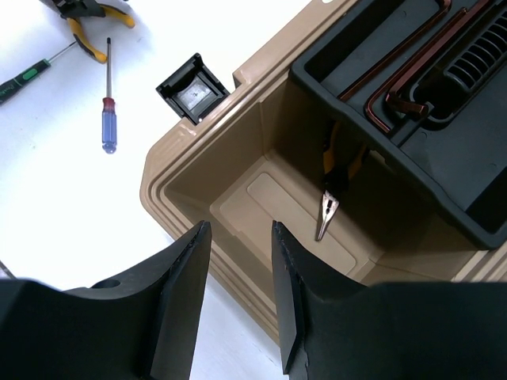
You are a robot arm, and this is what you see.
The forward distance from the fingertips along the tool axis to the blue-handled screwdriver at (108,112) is 269 mm.
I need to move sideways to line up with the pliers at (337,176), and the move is 110 mm right.
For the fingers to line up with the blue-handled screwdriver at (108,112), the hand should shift 194 mm left.
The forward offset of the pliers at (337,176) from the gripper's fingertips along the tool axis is 184 mm.
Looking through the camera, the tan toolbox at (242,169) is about 380 mm away.
